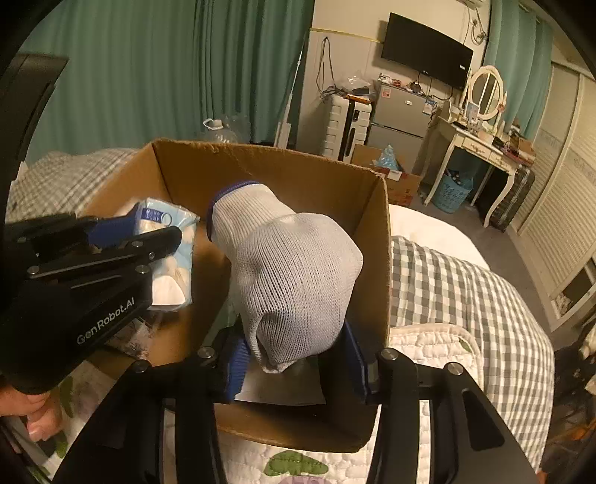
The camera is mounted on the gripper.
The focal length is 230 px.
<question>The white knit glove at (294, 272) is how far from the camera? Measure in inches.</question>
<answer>3.4in</answer>
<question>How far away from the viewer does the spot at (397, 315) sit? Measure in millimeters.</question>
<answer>205mm</answer>
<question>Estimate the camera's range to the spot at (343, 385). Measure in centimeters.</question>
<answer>11.2cm</answer>
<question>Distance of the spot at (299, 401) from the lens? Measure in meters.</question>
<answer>0.126m</answer>
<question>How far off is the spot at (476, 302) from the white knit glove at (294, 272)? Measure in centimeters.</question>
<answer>24.7cm</answer>
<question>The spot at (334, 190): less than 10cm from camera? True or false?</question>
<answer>false</answer>
